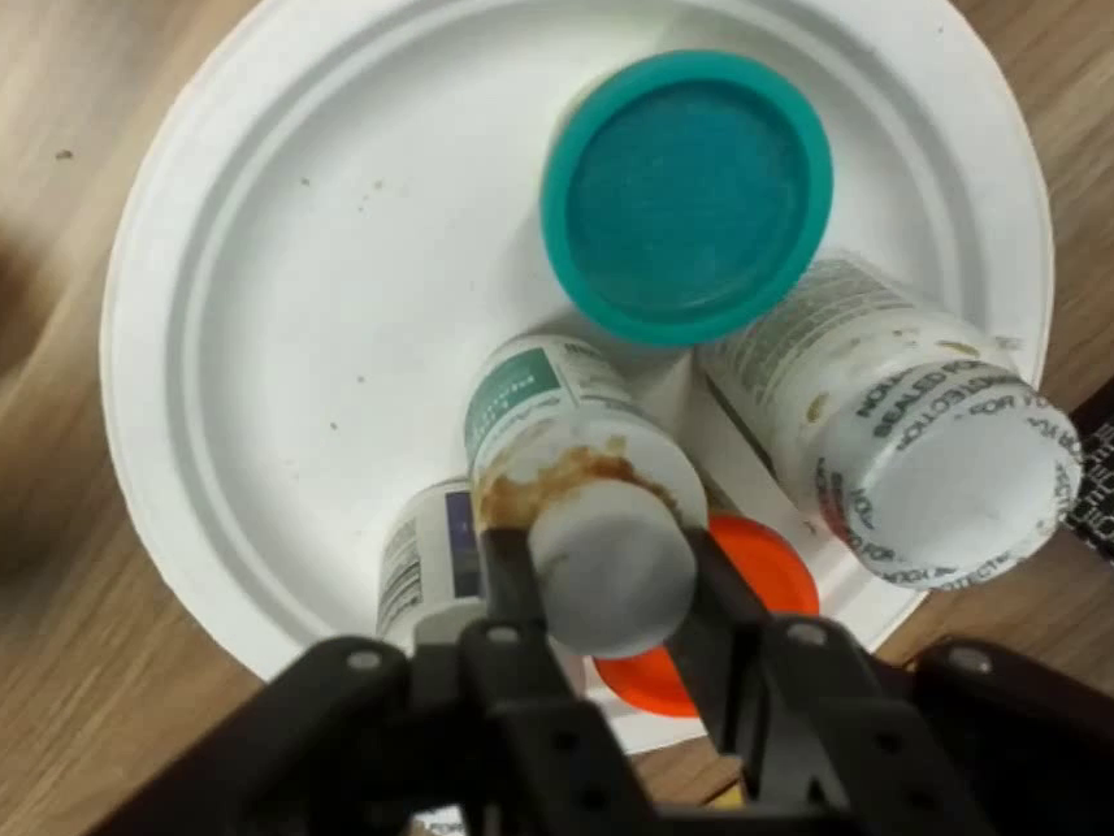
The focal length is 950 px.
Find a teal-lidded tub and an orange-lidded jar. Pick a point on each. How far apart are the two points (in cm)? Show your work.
Teal-lidded tub: pixel (685, 199), depth ≈ 16.9 cm
Orange-lidded jar: pixel (770, 563), depth ≈ 20.3 cm
Offset in the image plane ≈ 7.3 cm
Depth offset = 20.3 - 16.9 = 3.4 cm
Straight-line distance = √(offset in the image plane² + depth offset²) = √(7.3² + 3.4²) = 8.1 cm
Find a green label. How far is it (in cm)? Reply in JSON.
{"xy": [515, 384], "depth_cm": 19.8}
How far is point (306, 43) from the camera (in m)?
0.187
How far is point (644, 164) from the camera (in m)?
0.165
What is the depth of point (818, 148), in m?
0.162
